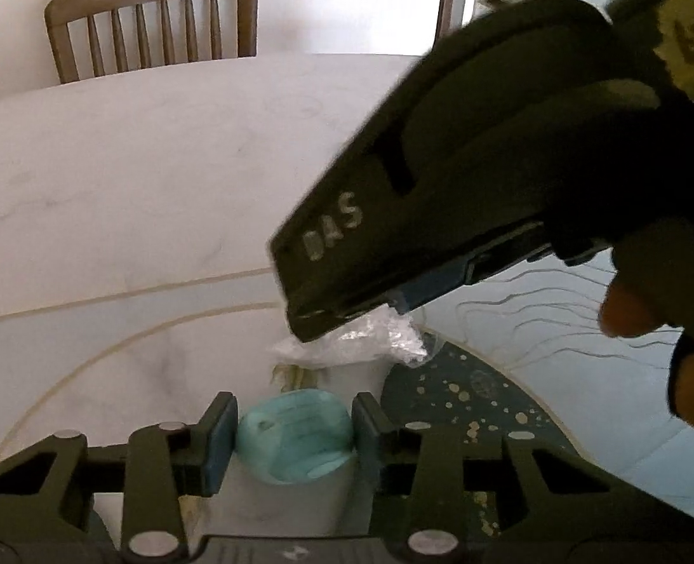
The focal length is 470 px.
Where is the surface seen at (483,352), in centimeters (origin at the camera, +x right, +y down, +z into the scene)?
(6.1, 3.1, 20.3)

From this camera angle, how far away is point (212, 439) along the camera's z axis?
0.344ft

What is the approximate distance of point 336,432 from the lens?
12.9 cm

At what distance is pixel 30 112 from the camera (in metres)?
0.33

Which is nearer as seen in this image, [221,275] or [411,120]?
[411,120]

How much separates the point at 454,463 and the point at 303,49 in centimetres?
123.9

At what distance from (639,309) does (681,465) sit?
0.511 ft

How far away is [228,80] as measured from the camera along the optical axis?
382 mm

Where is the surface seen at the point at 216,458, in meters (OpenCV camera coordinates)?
(-0.030, 0.042, 0.104)

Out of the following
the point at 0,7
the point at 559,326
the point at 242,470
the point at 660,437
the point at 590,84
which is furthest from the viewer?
the point at 0,7

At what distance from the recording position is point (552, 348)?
210 millimetres

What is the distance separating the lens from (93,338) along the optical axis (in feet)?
0.60

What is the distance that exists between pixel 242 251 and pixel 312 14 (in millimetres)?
1081

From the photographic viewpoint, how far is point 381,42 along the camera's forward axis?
121.5cm

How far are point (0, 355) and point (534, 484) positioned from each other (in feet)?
0.69

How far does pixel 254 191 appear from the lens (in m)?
0.27

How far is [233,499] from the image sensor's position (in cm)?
14.7

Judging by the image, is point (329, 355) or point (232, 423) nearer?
point (232, 423)

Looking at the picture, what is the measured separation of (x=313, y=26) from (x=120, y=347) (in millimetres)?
1150

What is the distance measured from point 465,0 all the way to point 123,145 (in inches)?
114.38

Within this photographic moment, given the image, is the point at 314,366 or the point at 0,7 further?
the point at 0,7

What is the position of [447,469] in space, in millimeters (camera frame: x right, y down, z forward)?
(20, 35, 85)

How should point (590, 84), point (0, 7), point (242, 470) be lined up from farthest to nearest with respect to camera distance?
point (0, 7) > point (242, 470) > point (590, 84)
